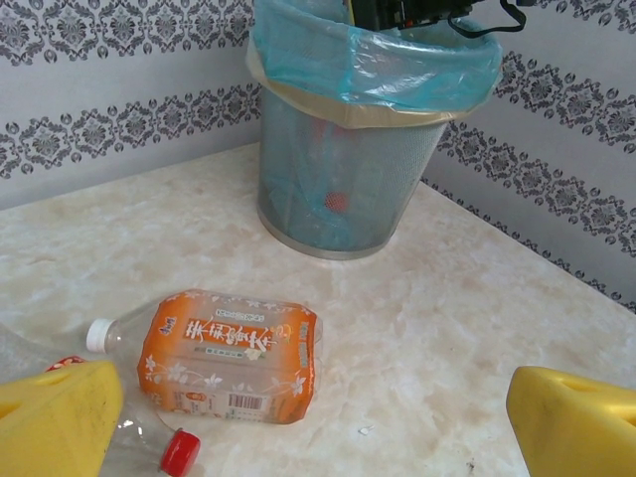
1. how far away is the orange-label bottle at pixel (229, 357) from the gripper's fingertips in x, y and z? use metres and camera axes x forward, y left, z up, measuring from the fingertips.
(0.219, 0.067, -0.058)
